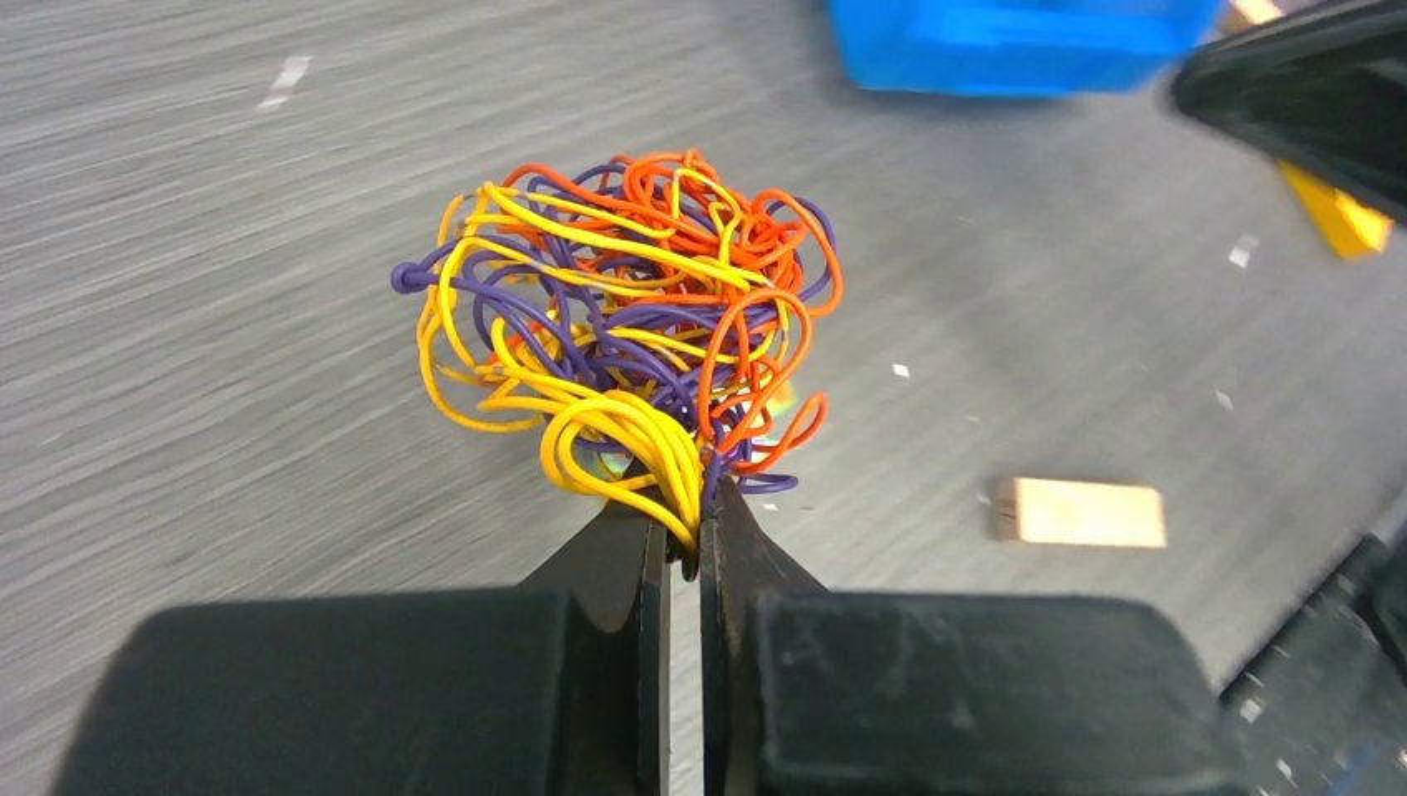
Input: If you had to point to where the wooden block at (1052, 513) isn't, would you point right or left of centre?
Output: left
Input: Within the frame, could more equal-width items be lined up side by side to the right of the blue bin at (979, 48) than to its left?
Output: no
